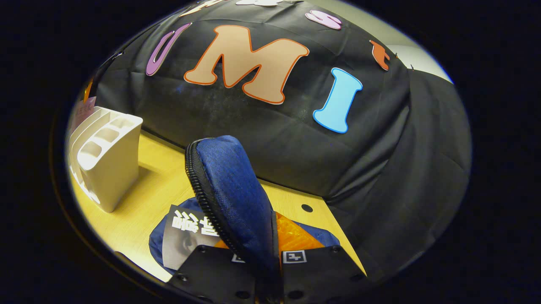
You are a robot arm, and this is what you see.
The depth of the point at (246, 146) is 48 cm.
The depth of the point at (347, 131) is 48 cm.
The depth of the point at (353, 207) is 69 cm.
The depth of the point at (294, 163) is 52 cm.
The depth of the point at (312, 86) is 41 cm.
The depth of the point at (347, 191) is 63 cm.
